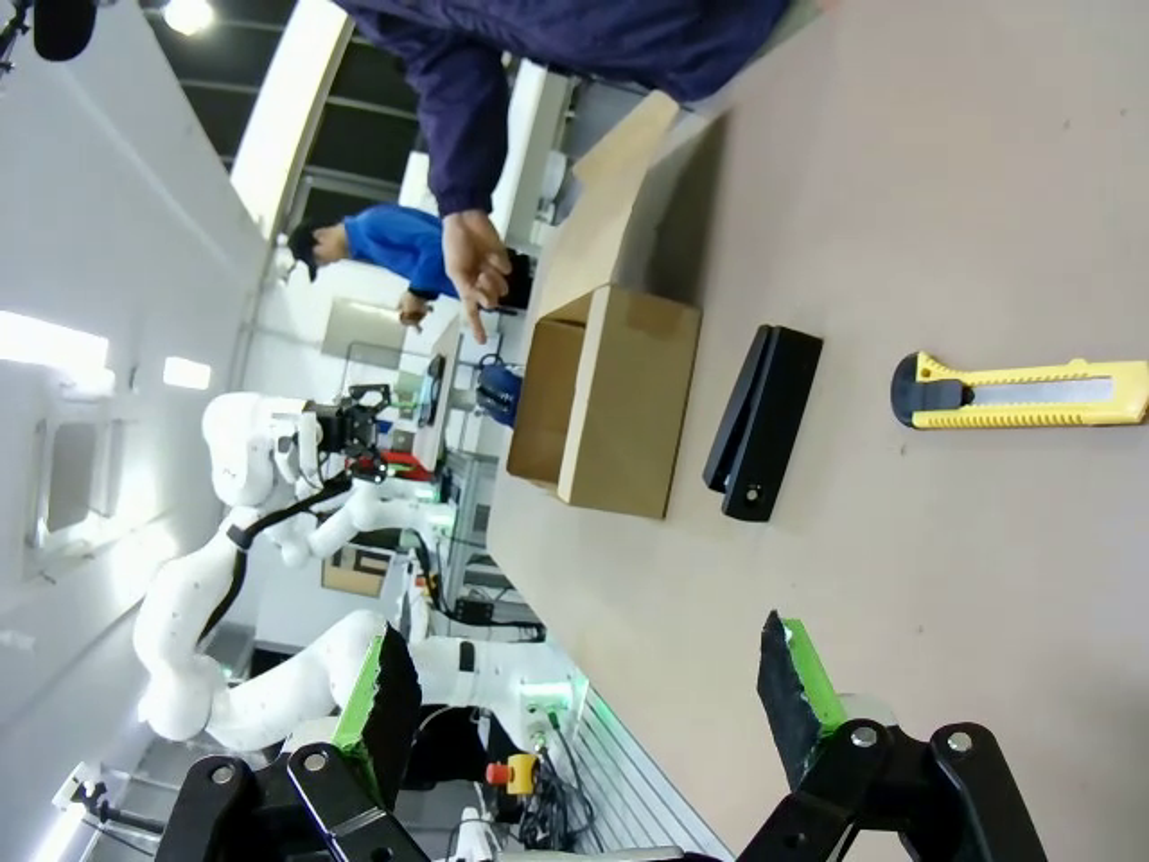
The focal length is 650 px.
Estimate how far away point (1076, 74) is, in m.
0.198
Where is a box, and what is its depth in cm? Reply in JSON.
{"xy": [613, 349], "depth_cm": 51.6}
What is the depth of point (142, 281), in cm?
298.4
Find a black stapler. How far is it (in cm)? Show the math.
Pixel: (756, 439)
Endpoints: (729, 516), (791, 330)
Apparent span = √((791 − 729)² + (516 − 330)²) = 196 px
Real span ≈ 12.1 cm
Depth = focal length × real span ÷ apparent span = 650 × 12.1 ÷ 196 = 40.1 cm
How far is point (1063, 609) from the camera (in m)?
0.196
